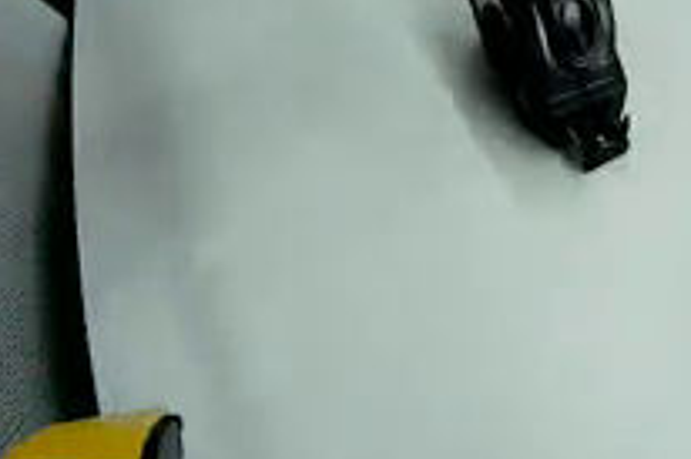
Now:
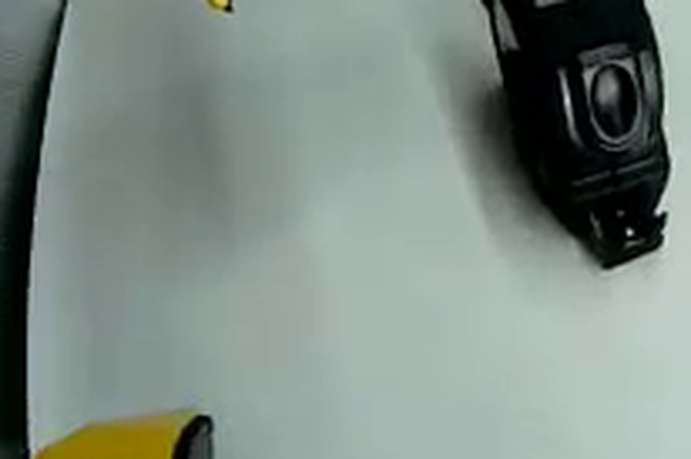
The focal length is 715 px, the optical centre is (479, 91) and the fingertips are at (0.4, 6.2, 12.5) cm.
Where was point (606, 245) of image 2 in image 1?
[583, 152]
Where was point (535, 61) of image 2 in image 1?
[511, 7]
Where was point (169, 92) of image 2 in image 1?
[177, 85]
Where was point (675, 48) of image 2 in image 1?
[620, 0]
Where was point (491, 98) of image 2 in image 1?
[473, 55]
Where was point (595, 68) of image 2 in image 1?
[561, 0]
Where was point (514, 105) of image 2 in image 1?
[494, 54]
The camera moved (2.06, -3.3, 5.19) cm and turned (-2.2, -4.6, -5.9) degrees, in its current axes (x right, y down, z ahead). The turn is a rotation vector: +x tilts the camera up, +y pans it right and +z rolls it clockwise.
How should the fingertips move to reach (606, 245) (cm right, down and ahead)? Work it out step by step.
In image 1: (583, 152)
Lens distortion: small
Without the rotation = (583, 152) rotated by (2.2, 4.6, 5.9) degrees = (636, 139)
Shift in y = 139 - 245 = -106 px
Pixels from centre = 139 - 91 = 48 px
Depth = (focal length * move down - pixels from centre * move ahead) / shift = (715 * (-3.3) - 48 * 5.19) / (-106) = (-2359.5 - 249.12) / (-106) = -2608.62 / (-106) = 24.6 cm
Right of the camera ≈ 4.5 cm
Down from the camera ≈ 5.5 cm
Offset = (right, down, depth) - fingertips = (4.5, 5.5, 24.6) - (0.4, 6.2, 12.5) = (4.1, -0.7, 12.1) cm
Would closing now pinch that exact spot? no
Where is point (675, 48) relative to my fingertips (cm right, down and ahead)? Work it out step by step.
In image 1: (620, 0)
Lens distortion: small
Without the rotation = (620, 0) rotated by (2.2, 4.6, 5.9) degrees = (692, -12)
Shift in y = -12 - 48 = -60 px
Pixels from centre = -12 - 91 = -103 px
Depth = (focal length * move down - pixels from centre * move ahead) / shift = (715 * (-3.3) - (-103) * 5.19) / (-60) = (-2359.5 - (-534.57)) / (-60) = -1824.93 / (-60) = 30.4 cm
Right of the camera ≈ 8.6 cm
Down from the camera ≈ -1.9 cm
Offset = (right, down, depth) - fingertips = (8.6, -1.9, 30.4) - (0.4, 6.2, 12.5) = (8.2, -8.1, 17.9) cm
Would closing now pinch that exact spot? no
